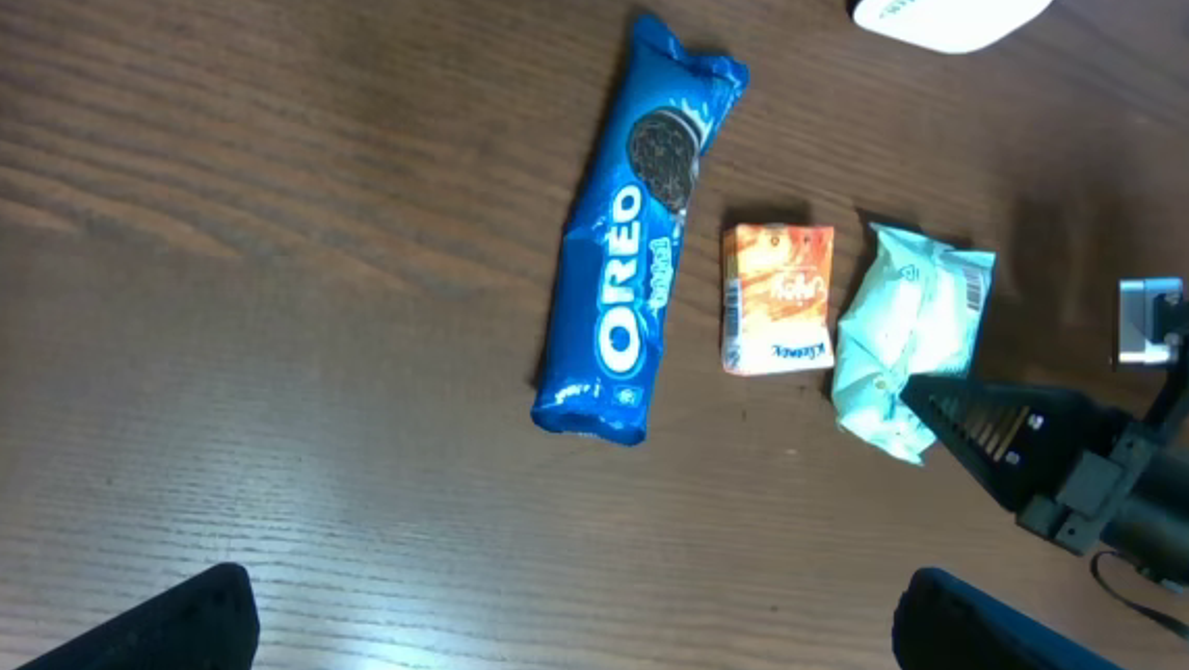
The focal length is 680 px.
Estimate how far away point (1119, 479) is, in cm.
28.7
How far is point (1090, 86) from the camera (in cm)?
41.4
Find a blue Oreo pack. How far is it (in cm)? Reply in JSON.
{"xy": [684, 86], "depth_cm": 31.0}
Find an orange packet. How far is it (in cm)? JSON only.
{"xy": [778, 256], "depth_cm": 33.1}
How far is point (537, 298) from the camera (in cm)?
32.9
